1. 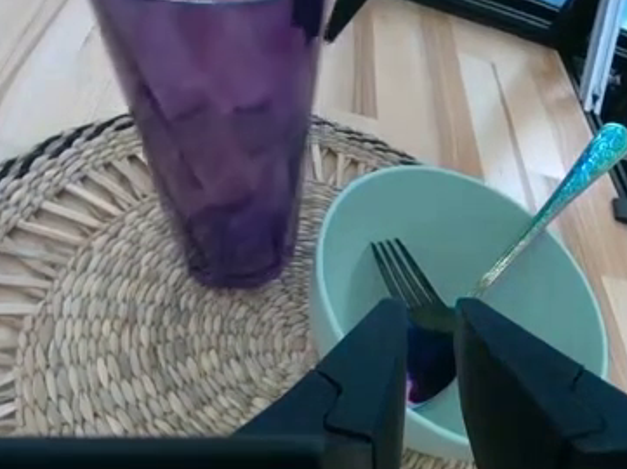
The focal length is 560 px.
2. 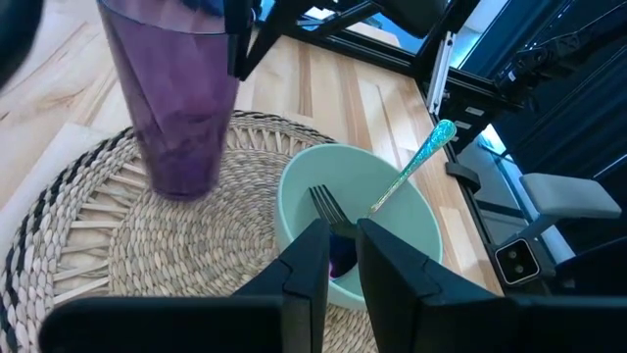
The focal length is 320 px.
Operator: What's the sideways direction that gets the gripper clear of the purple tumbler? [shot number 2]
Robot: right
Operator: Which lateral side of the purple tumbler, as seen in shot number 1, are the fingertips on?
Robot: right
